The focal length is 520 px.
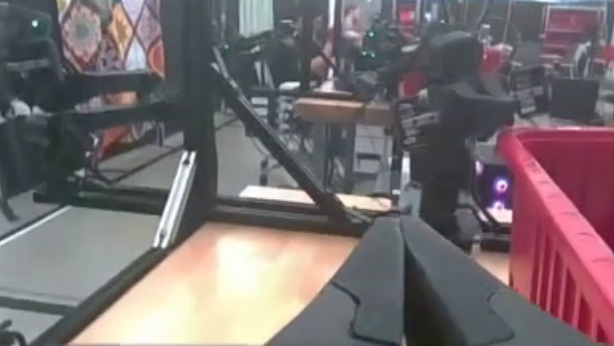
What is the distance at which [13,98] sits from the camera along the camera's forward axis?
74.3 centimetres

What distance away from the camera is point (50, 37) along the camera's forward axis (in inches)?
31.02

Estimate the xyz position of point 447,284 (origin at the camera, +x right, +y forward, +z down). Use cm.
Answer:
(2.1, 7.4, 1.6)

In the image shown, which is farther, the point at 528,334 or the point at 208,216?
the point at 208,216

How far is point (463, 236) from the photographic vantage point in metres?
0.714

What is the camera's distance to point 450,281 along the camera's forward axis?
2.96 inches

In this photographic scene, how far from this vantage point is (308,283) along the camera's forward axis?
63.0cm

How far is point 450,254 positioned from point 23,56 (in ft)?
2.638

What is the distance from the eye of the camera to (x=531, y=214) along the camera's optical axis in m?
0.395

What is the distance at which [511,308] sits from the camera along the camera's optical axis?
6.6 cm

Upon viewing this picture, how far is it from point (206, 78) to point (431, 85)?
0.340 meters

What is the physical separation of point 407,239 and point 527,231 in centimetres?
37.3

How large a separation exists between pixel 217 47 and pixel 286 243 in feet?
1.045

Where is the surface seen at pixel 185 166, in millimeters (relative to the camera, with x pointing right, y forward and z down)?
(-179, 791, -10)

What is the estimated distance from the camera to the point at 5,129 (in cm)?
74.3

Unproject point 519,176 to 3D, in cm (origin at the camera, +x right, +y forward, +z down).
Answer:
(18.1, 42.9, 0.3)

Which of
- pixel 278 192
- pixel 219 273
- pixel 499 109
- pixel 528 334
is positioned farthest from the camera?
pixel 278 192

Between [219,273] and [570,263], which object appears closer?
[570,263]

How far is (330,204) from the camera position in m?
0.769

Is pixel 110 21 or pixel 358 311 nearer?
pixel 358 311

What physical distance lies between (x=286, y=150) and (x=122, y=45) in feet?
11.296

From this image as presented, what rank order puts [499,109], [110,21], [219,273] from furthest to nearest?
[110,21] > [219,273] > [499,109]

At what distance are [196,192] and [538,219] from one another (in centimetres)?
55.8
